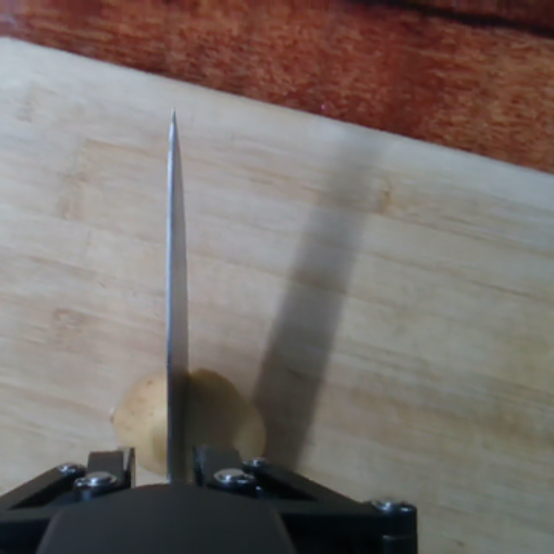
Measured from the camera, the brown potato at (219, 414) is 25.4 centimeters away.
